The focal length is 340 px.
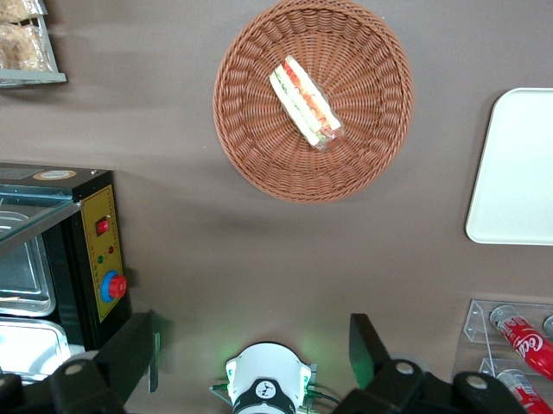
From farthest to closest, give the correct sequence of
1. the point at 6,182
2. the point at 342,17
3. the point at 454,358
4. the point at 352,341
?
the point at 454,358 → the point at 6,182 → the point at 342,17 → the point at 352,341

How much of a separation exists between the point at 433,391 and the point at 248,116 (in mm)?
500

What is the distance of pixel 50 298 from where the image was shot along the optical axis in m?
0.551

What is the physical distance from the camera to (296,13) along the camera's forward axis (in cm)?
45.6

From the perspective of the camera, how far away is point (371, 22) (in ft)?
1.465

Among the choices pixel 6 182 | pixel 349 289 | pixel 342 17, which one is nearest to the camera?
pixel 342 17

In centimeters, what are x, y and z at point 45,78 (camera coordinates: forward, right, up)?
(51.0, -35.8, 20.4)

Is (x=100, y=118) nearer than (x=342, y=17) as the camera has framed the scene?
No

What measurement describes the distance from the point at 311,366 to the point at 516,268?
0.459 metres

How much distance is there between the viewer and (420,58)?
511 millimetres

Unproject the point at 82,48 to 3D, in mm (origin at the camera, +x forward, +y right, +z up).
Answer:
(532, -314, 261)

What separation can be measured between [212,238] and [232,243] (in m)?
0.041

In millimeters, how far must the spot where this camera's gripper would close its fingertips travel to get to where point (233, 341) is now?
617

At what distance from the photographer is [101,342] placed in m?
0.598

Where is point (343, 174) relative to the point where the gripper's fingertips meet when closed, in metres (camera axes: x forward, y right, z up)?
(0.390, 0.119, 0.113)

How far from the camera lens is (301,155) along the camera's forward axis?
562 mm

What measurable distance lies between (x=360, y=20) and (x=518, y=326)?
22.97 inches

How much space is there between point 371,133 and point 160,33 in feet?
1.208

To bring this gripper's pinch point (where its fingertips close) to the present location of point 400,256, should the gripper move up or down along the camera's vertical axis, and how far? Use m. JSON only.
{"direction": "down", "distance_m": 0.033}

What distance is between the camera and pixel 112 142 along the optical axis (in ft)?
1.916

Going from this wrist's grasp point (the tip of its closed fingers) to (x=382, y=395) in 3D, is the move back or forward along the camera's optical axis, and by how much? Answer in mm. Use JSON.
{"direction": "back", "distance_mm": 75}

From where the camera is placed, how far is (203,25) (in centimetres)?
51.1

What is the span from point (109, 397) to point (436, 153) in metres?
0.586

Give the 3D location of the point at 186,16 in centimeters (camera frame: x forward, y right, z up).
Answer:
(50.8, -14.1, 29.8)

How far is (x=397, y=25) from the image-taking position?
0.497m

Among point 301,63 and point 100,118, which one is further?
point 100,118

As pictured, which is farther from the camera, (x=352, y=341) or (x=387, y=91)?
(x=387, y=91)
